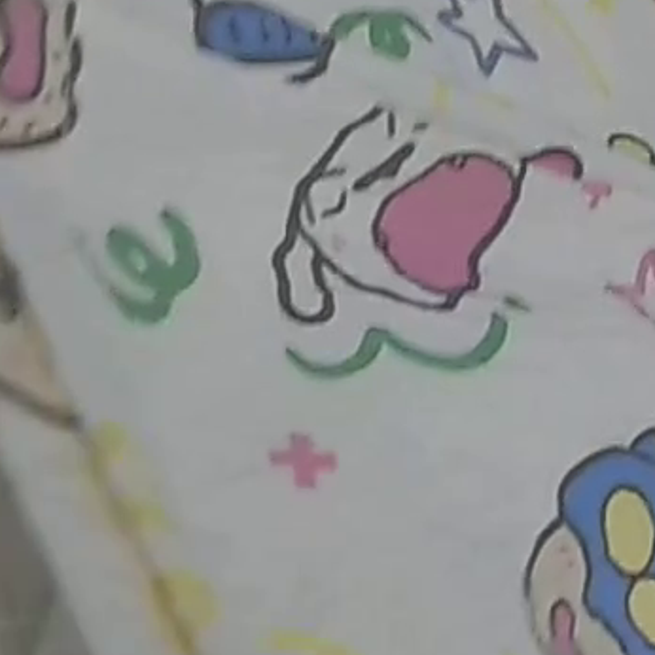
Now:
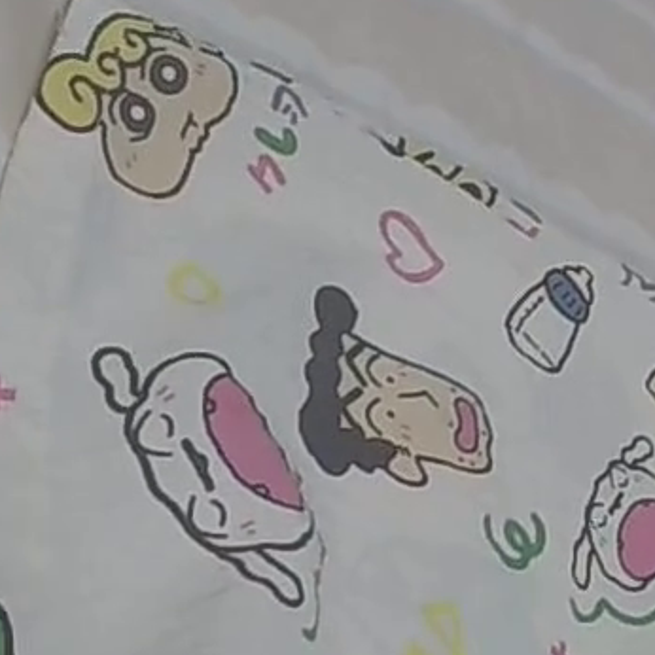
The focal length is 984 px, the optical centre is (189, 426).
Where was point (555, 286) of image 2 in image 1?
out of view
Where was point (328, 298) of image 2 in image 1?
out of view
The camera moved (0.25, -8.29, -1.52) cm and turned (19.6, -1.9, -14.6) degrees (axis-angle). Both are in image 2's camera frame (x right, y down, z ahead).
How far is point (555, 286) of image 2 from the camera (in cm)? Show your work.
Same point in image 1: out of view, so can't triangulate
Depth by eye ~ 27.2 cm
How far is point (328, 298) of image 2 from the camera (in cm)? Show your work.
Same point in image 1: out of view, so can't triangulate
Depth by eye ~ 22.6 cm
